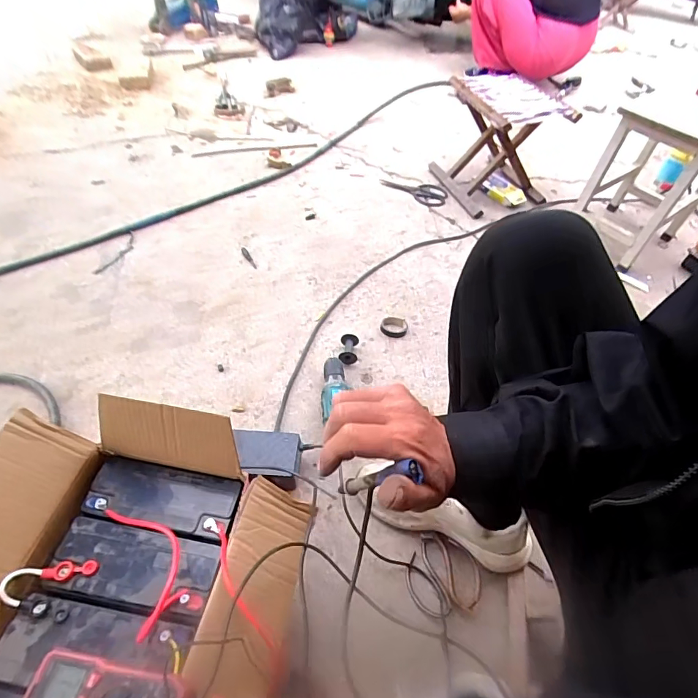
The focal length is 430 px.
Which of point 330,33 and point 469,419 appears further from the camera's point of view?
point 330,33

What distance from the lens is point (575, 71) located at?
2120 mm

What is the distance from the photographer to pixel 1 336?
899mm

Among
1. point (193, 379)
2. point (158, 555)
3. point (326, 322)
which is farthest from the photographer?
point (326, 322)

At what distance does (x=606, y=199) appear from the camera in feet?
4.441

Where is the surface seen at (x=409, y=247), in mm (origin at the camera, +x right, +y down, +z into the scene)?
(161, -271, 1154)

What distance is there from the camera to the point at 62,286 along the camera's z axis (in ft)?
3.274

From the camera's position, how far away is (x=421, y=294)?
3.418ft

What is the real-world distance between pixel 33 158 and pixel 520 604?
5.656ft

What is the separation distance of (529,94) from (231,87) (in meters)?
1.232

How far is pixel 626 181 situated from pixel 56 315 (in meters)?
1.569

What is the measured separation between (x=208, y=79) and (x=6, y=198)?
3.379ft

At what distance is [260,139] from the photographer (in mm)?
1542

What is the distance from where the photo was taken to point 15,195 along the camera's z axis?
4.120 ft

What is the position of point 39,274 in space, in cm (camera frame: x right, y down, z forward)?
(-73.2, -17.6, 102.0)

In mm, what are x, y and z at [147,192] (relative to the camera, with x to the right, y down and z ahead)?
(-600, -466, 1285)

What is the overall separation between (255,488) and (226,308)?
56.1 centimetres

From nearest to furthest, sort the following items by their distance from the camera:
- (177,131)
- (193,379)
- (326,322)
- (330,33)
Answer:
(193,379)
(326,322)
(177,131)
(330,33)

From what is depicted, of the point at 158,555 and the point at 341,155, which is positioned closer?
the point at 158,555

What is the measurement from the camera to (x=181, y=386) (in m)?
0.824

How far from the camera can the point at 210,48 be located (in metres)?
2.213

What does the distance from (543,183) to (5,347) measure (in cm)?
155.6

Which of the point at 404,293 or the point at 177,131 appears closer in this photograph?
the point at 404,293
